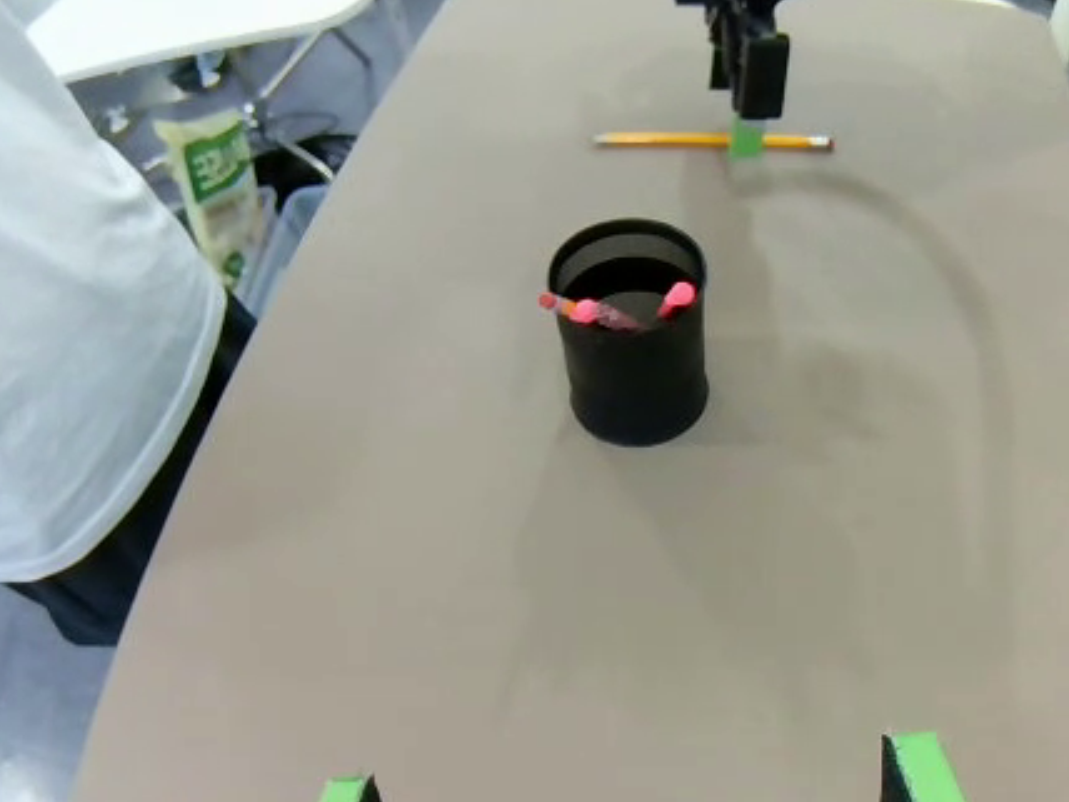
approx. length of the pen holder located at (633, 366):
0.13 meters
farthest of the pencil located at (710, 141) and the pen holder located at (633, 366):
The pencil
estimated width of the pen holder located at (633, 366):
0.07 meters
